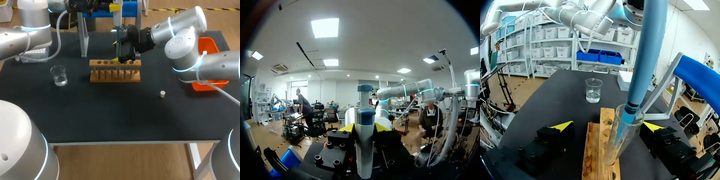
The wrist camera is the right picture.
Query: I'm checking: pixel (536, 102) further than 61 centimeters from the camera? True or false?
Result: False.
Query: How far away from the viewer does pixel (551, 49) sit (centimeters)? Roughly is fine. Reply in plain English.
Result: In this image, the depth of pixel (551, 49) is roughly 163 centimeters.
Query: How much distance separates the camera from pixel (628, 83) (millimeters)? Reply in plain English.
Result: From the lens, pixel (628, 83) is about 458 millimeters away.
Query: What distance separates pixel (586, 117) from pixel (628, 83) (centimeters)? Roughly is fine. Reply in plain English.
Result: A straight line from pixel (586, 117) to pixel (628, 83) would be 27 centimeters long.
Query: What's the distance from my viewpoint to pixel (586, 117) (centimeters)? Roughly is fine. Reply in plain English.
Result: The depth of pixel (586, 117) is 31 centimeters.
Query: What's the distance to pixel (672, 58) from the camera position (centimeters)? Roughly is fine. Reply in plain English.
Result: From the lens, pixel (672, 58) is about 202 centimeters away.
